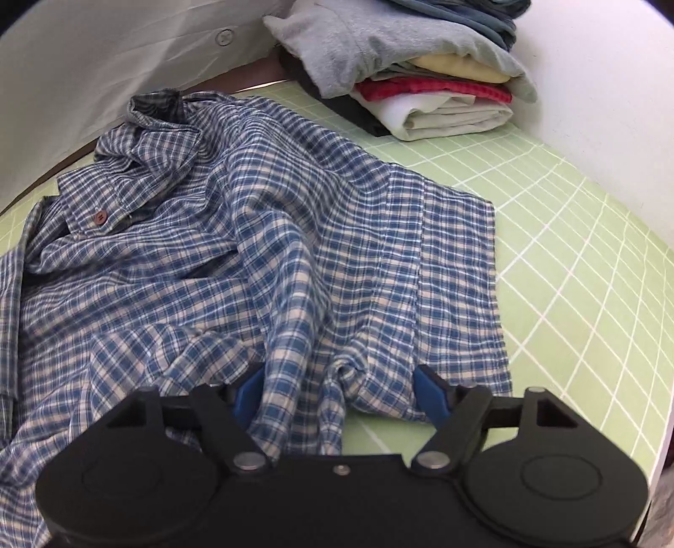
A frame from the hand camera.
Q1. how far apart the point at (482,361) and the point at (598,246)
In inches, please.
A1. Looks like 9.7 inches.

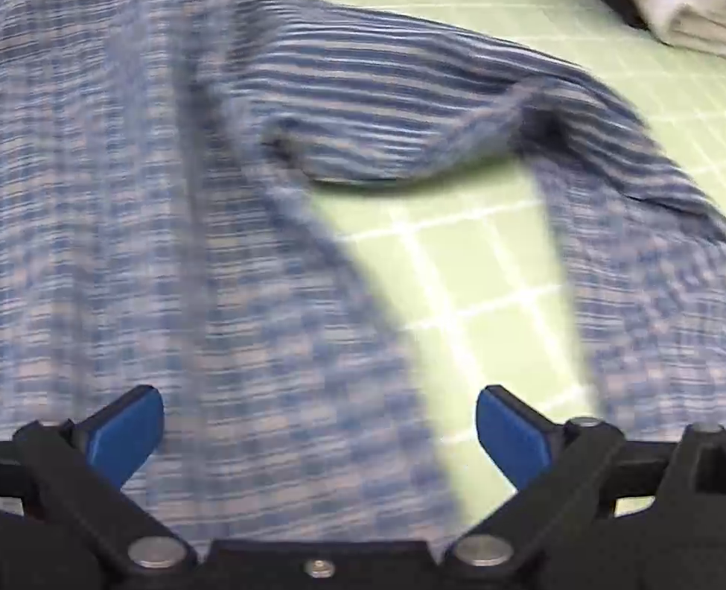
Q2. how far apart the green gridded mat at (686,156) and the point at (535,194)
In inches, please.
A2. Looks like 5.3 inches.

